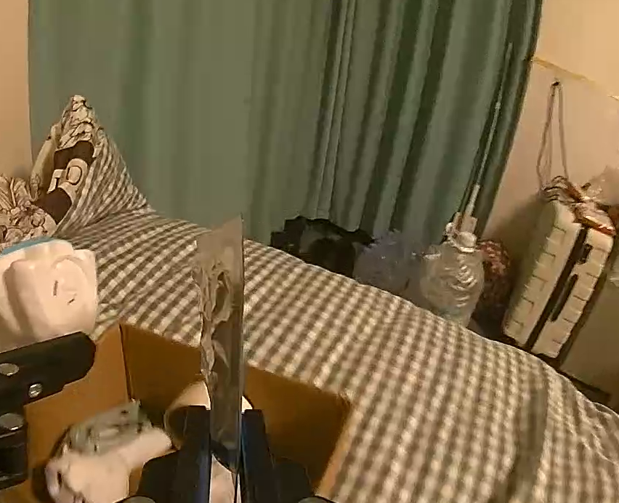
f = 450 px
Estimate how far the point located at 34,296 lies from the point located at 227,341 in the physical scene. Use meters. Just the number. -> 0.084
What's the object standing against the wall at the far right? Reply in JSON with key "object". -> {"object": "white suitcase"}
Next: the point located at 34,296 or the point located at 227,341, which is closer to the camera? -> point located at 227,341
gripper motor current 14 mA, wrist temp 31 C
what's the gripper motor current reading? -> 14 mA
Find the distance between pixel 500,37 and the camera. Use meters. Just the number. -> 1.787
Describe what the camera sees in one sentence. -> A gripper holds a thin, shiny, upright item over an open cardboard box of assorted things, with a checkered bed, green curtains and a white suitcase behind.
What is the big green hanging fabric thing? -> It's a curtain.
